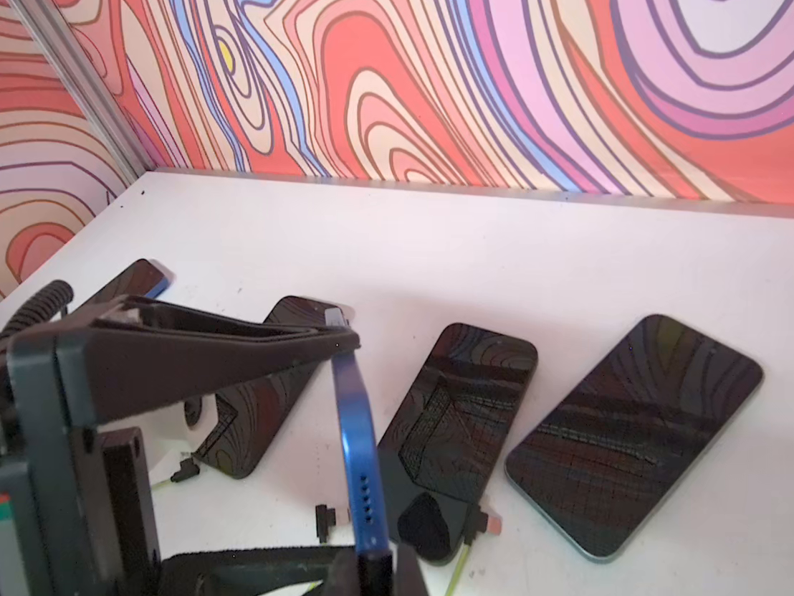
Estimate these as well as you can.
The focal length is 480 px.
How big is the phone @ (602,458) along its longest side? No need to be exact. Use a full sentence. From one end to the other, the phone @ (602,458) is roughly 15 cm.
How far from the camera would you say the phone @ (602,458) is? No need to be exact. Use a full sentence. In this image, the depth of the phone @ (602,458) is roughly 27 cm.
